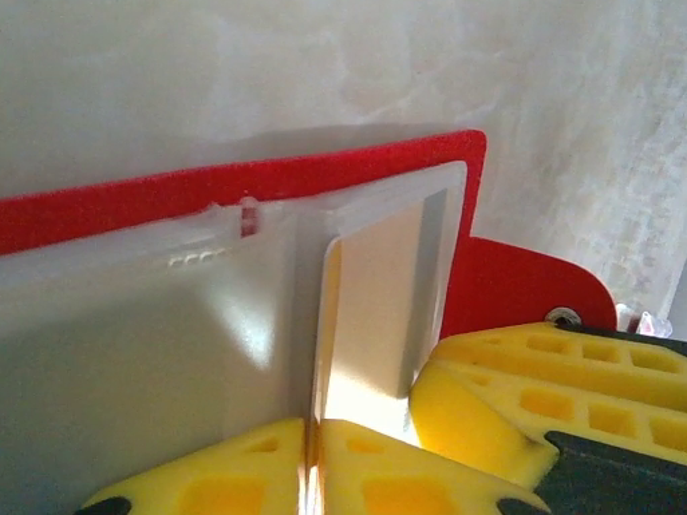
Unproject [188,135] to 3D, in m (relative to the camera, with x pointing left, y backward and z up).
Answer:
(0.022, -0.072, 0.017)

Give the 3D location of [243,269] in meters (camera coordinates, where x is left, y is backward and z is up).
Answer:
(0.014, -0.075, -0.002)

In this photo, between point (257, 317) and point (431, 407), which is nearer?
point (257, 317)

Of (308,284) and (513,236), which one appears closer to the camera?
(308,284)

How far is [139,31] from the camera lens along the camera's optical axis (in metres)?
0.062

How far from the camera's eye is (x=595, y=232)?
25.0cm

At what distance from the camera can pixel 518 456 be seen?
0.325 ft

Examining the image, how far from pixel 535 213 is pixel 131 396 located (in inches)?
6.04

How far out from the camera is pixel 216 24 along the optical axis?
70 millimetres

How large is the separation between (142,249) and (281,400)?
4.0 centimetres

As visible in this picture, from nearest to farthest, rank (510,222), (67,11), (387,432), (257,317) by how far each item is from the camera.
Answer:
(67,11)
(257,317)
(387,432)
(510,222)

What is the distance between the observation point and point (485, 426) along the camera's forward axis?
10.8 cm

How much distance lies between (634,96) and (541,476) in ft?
0.648

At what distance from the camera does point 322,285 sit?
3.45 inches

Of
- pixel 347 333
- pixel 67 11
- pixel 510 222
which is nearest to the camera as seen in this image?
pixel 67 11

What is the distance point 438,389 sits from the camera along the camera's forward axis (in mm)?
121

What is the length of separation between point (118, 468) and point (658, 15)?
261 millimetres

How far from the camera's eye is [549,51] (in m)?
0.155

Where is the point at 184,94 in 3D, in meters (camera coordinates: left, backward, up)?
(0.021, -0.069, 0.022)

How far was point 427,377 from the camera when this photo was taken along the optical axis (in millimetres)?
125

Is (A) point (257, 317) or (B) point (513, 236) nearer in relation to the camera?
(A) point (257, 317)

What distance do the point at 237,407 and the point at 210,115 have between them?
4.4 cm

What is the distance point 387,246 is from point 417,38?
0.042m
